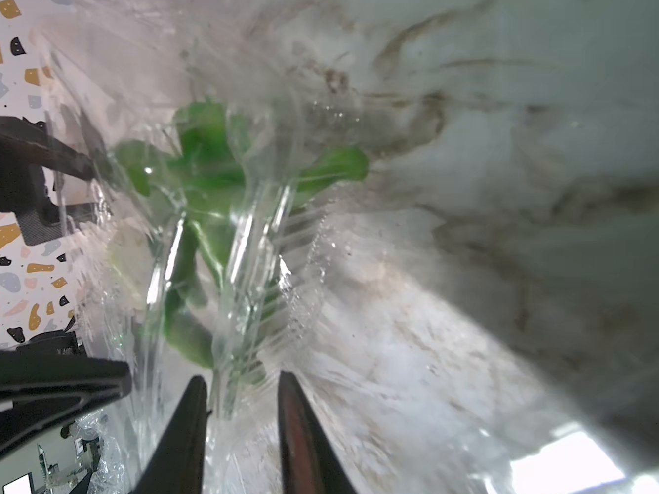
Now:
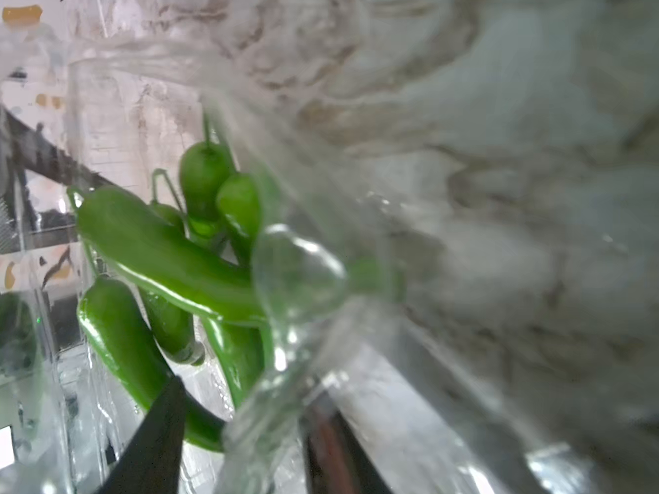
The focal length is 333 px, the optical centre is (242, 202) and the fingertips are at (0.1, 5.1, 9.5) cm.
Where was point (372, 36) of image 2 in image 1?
[365, 118]
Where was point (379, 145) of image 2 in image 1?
[378, 202]
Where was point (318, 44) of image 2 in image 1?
[322, 120]
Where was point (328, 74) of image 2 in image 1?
[333, 143]
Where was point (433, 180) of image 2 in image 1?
[422, 231]
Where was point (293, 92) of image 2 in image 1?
[307, 153]
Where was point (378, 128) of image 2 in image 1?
[376, 188]
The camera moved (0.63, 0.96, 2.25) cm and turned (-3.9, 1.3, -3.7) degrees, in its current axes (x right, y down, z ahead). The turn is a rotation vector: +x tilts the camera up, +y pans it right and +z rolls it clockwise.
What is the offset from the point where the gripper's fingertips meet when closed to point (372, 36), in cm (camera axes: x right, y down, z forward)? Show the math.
Match in image 1: (365, 118)
Lens distortion: small
With the camera's turn undone = (365, 118) rotated by (3.9, -1.3, 3.7) degrees = (365, 102)
Parallax in y = 102 - 36 = 66 px
Pixels from centre = 102 - 202 = -100 px
Depth = (focal length * move down - pixels from centre * move ahead) / parallax = (333 * 0.96 - (-100) * 2.25) / 66 = (319.68 - (-225)) / 66 = 544.68 / 66 = 8.3 cm
Right of the camera: about 3.2 cm
Down from the camera: about -3.8 cm
Offset = (right, down, depth) - fingertips = (3.2, -3.8, 8.3) - (0.1, 5.1, 9.5) = (3.1, -8.9, -1.2) cm
Between the fingers? no
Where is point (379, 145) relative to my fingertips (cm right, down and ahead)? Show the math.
Match in image 1: (378, 202)
Lens distortion: small, but non-square pixels can throw off triangulation
Depth by eye: about 8.9 cm
Right of the camera = (x - centre x) * depth / focal length = (379 - 242) * 8.9 / 333 = 3.7 cm
Down from the camera = (y - centre y) * depth / focal length = (145 - 202) * 8.9 / 333 = -1.5 cm
Offset = (right, down, depth) - fingertips = (3.7, -1.5, 8.9) - (0.1, 5.1, 9.5) = (3.6, -6.6, -0.6) cm
Between the fingers? no
